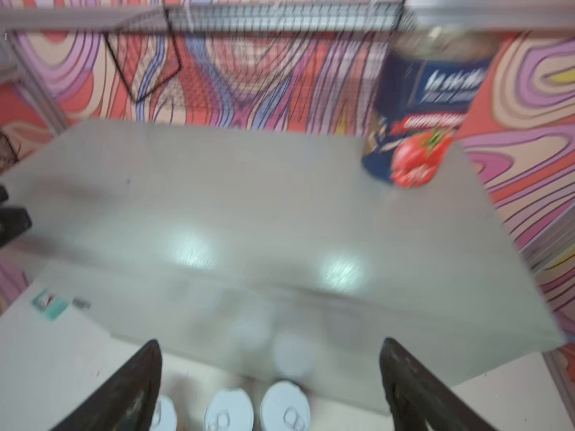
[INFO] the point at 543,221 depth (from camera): 0.553 m
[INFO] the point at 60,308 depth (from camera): 0.501 m
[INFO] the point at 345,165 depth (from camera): 0.273 m
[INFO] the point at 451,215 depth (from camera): 0.225 m
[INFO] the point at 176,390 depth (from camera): 0.421 m
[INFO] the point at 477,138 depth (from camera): 0.471 m
